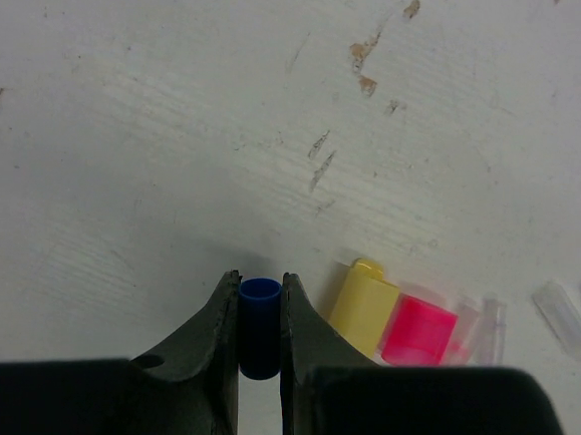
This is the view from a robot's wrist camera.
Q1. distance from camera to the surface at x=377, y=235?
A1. 6.8 in

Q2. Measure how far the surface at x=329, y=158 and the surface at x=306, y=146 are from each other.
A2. 0.4 in

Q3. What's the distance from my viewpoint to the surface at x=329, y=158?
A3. 6.6 in

